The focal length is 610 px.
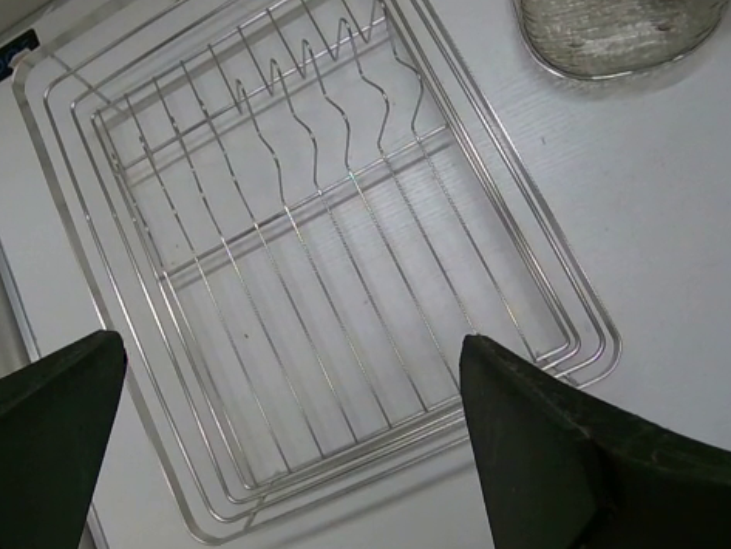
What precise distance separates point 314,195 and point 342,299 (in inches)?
3.56

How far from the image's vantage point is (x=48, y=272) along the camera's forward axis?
558mm

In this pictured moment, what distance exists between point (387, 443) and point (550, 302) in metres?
0.171

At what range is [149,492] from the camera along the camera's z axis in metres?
0.522

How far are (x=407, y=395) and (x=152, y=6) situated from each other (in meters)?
0.432

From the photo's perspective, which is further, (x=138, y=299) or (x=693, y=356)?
(x=138, y=299)

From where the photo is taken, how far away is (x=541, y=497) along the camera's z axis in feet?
0.323

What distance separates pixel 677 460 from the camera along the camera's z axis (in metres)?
0.075

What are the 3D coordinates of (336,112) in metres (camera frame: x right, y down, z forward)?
(-0.026, -0.140, 0.527)

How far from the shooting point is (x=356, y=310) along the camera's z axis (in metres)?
0.508

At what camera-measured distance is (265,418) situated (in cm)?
50.9

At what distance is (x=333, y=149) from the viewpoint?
52.4cm

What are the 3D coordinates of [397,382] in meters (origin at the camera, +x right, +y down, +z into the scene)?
(0.025, 0.088, 0.497)

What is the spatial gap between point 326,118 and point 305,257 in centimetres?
12.3

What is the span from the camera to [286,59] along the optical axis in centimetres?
53.8

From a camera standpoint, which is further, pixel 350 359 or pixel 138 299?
pixel 138 299

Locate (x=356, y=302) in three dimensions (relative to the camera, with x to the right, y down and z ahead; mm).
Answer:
(-9, 23, 509)

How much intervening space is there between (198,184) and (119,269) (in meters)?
0.109

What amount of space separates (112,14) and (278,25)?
174mm

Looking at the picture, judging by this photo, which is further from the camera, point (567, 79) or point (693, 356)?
point (567, 79)

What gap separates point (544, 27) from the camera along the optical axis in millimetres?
510
